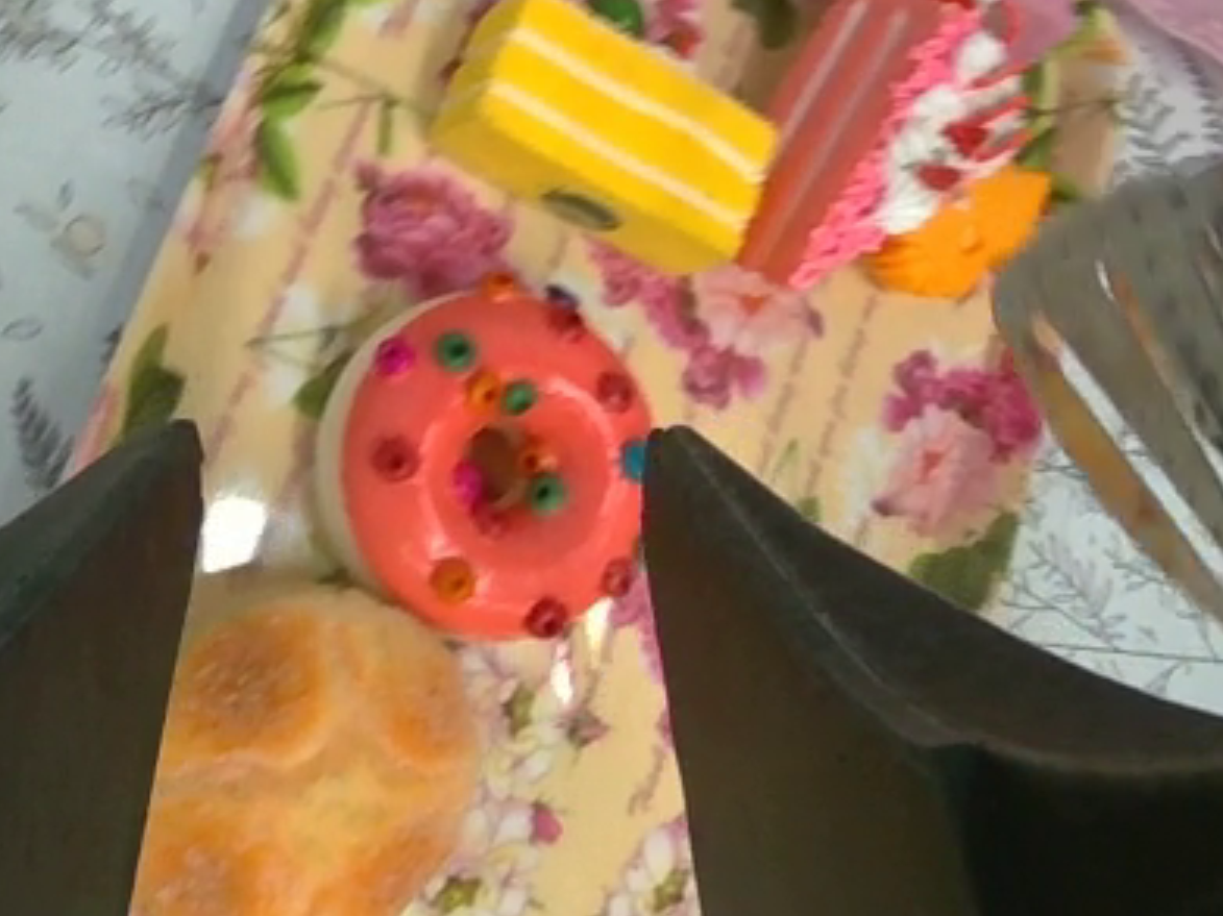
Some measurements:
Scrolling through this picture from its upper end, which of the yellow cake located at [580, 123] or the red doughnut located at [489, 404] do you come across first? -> the yellow cake
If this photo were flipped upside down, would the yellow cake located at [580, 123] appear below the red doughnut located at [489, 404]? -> yes
